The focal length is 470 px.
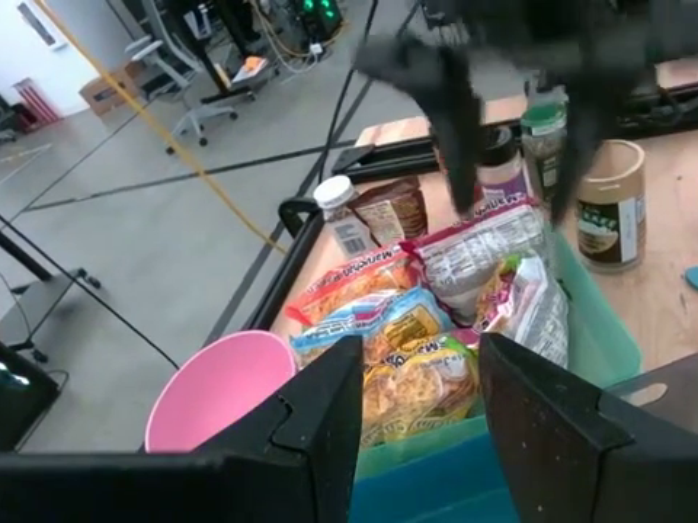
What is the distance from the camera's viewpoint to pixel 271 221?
2.602 m

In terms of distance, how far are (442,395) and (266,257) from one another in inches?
82.00

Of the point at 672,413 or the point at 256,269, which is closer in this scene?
the point at 672,413

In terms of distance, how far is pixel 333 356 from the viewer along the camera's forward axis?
0.299 feet

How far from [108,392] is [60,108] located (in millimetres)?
5513

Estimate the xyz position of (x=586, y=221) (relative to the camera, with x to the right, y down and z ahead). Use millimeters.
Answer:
(207, -35, 399)

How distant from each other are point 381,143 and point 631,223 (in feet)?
1.561

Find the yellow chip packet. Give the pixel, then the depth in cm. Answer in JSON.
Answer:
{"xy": [399, 349], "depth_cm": 35.1}

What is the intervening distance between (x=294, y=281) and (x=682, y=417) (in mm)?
443

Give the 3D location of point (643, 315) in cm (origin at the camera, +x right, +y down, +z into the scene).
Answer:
(25.0, 4.6, 38.4)

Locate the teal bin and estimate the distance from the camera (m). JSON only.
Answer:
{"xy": [596, 313], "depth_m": 0.355}

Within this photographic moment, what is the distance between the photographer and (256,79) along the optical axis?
14.505ft

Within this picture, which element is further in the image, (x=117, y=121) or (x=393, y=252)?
(x=117, y=121)

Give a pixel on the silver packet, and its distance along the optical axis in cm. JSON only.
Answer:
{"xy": [486, 263], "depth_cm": 38.4}

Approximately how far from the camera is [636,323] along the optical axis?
1.254 ft

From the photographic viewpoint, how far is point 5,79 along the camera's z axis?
5851 mm

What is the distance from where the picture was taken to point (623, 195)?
0.365 metres

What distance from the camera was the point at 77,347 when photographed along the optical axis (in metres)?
2.468

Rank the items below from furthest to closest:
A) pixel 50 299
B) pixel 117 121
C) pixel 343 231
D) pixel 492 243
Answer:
pixel 117 121, pixel 50 299, pixel 343 231, pixel 492 243

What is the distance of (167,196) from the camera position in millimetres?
3454
